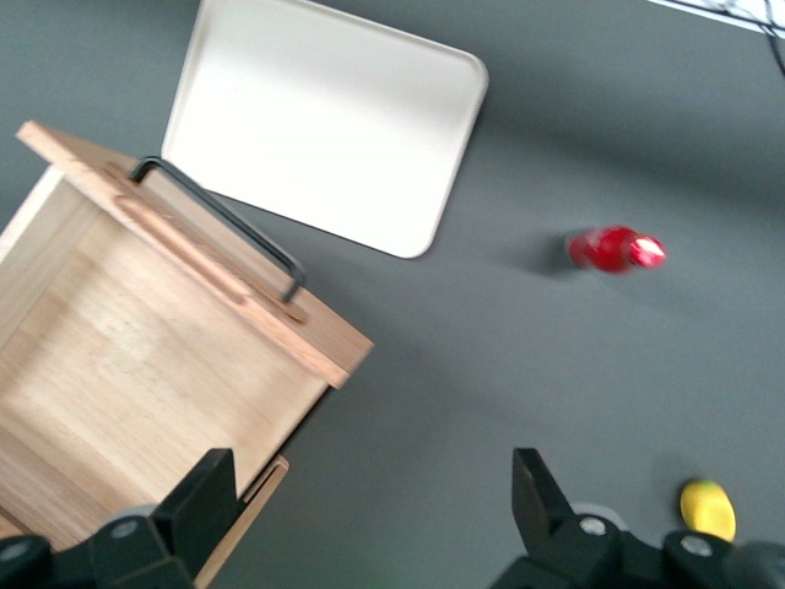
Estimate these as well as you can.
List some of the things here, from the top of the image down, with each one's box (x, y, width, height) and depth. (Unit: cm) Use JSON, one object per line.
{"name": "white rectangular tray", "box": [163, 0, 324, 258], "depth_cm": 62.1}
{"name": "wooden drawer cabinet", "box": [0, 123, 370, 426], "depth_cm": 44.1}
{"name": "red bottle", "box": [567, 226, 99, 48], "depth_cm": 46.3}

